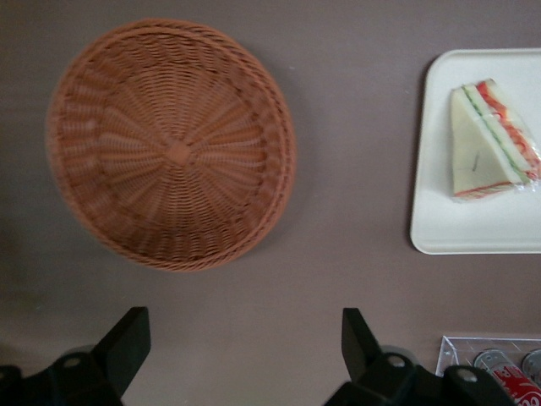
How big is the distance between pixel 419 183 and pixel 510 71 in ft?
0.563

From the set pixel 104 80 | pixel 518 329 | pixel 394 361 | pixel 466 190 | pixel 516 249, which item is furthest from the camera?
pixel 518 329

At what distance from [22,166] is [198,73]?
276mm

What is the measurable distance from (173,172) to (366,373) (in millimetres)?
380

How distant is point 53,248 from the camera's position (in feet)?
1.559

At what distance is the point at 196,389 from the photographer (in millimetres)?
543

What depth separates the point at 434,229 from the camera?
458mm

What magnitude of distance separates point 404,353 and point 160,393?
40.7 centimetres

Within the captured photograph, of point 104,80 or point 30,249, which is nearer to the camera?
point 104,80

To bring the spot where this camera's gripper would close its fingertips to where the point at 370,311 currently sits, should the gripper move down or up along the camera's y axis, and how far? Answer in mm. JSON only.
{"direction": "down", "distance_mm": 107}

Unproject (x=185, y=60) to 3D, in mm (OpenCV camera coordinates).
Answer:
(-103, -174, 386)

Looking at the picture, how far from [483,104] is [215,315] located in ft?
1.517

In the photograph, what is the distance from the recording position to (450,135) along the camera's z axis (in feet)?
1.395

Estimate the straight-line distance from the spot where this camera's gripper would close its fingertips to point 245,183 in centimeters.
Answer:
28.2

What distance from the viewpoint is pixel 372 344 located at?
115mm

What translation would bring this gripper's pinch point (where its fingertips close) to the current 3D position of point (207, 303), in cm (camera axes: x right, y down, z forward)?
(-8.7, 9.3, 33.4)

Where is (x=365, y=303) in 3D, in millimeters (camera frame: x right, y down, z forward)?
(140, 145, 495)

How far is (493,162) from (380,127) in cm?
13.4

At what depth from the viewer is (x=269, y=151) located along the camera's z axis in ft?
1.343

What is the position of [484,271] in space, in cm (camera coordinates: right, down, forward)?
(31.2, 9.5, 47.9)

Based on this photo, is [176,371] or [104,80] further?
[176,371]

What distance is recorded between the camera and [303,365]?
527 mm

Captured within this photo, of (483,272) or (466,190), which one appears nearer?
(466,190)

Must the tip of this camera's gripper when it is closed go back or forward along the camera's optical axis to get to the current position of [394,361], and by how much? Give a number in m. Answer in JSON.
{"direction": "back", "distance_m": 0.061}

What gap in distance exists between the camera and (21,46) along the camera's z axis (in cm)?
40.2

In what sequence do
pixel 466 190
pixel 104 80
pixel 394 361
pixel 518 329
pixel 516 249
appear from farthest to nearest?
pixel 518 329 > pixel 516 249 > pixel 466 190 > pixel 104 80 > pixel 394 361

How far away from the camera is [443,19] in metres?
0.390
